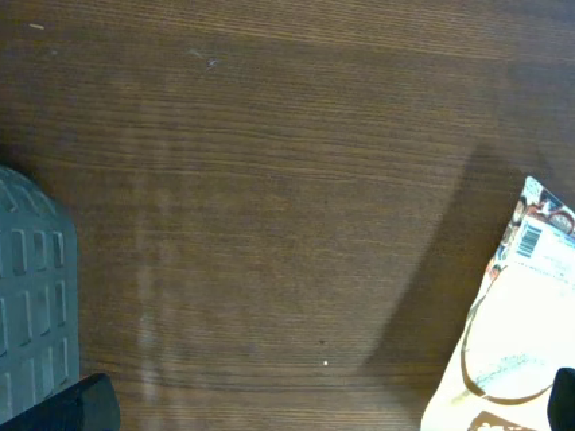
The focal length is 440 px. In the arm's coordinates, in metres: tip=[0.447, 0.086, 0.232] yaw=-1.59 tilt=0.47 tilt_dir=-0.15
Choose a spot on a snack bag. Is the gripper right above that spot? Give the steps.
Snack bag: pixel (567, 298)
Spot straight below the gripper: (314, 286)
Offset right in the picture ≈ 0.183 m
Offset up in the picture ≈ -0.004 m
Picture right, in the arm's axes = (cos(yaw), sin(yaw)) = (cos(-1.59), sin(-1.59)) = (-0.019, -1.000)
Picture up, in the arm's axes = (-sin(yaw), cos(yaw)) = (1.000, -0.019)
Move = offset right × picture right + offset up × picture up = 0.183 × (-0.019, -1.000) + (-0.004) × (1.000, -0.019) = (-0.007, -0.183) m
Goal = tip + move = (0.447, 0.086) + (-0.007, -0.183) = (0.440, -0.097) m
Length of the move = √((-0.007)² + (-0.183)²) = 0.183 m
Lined up (within 0.02 m)? 0.183 ≥ 0.02, so no
